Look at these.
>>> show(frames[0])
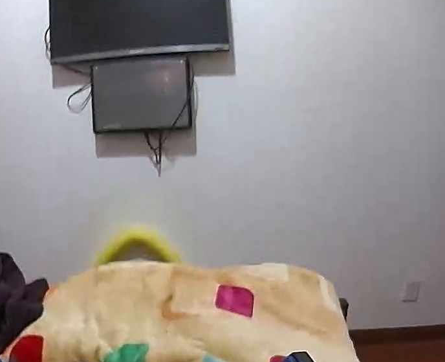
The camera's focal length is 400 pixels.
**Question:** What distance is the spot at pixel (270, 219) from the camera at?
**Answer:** approximately 164cm

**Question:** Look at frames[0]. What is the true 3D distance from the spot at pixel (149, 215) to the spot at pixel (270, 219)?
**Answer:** approximately 50cm

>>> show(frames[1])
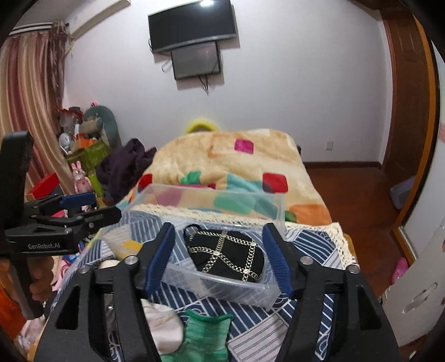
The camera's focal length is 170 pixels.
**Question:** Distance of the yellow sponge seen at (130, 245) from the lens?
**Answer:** approximately 24cm

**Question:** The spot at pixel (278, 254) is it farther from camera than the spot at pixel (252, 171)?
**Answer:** no

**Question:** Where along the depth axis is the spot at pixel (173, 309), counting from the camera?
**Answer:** approximately 17cm

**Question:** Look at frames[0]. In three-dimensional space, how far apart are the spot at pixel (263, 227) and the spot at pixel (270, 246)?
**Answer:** approximately 9cm

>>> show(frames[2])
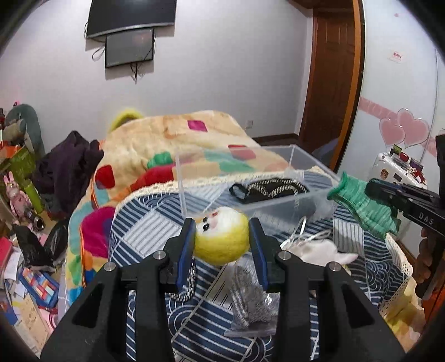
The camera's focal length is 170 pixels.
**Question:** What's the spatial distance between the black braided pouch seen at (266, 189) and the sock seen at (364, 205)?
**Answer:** approximately 15cm

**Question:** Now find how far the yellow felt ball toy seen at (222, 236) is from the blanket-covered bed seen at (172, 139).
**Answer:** approximately 60cm

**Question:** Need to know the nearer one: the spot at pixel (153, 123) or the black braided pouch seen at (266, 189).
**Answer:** the black braided pouch seen at (266, 189)

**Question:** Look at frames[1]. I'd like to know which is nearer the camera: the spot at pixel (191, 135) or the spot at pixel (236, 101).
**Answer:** the spot at pixel (191, 135)

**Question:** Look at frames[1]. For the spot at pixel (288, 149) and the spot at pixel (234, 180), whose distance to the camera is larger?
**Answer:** the spot at pixel (288, 149)

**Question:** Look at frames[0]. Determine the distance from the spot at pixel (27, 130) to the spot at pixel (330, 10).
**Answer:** approximately 139cm

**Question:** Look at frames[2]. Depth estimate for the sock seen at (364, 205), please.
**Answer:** approximately 15cm

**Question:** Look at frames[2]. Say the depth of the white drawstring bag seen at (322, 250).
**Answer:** approximately 13cm

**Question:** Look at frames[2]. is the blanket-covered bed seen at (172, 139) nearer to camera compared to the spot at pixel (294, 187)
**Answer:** no

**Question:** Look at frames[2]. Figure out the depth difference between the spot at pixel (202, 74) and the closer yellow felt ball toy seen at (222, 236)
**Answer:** approximately 120cm

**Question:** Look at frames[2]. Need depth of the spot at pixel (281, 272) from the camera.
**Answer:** approximately 7cm

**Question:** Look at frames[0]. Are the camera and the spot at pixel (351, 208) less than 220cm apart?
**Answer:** yes

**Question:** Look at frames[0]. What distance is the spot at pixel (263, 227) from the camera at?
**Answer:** approximately 164cm

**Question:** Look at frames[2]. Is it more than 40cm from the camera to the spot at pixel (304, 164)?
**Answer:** no

